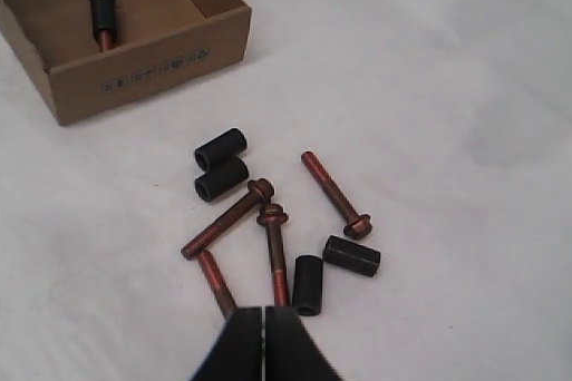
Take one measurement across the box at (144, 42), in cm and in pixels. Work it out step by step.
True size ≈ 16.8 cm
Endpoints: (7, 42), (246, 42)
Apparent size = 246 − 7 = 239 px
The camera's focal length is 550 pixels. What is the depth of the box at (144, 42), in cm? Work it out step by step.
Depth = focal length × true size / apparent size = 550 × 16.8 / 239 = 38.7 cm
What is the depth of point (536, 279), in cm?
37.5
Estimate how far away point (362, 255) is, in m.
0.34
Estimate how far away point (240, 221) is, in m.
0.36
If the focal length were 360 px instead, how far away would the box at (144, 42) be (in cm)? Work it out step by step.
Depth = focal length × true size / apparent size = 360 × 16.8 / 239 = 25.3 cm
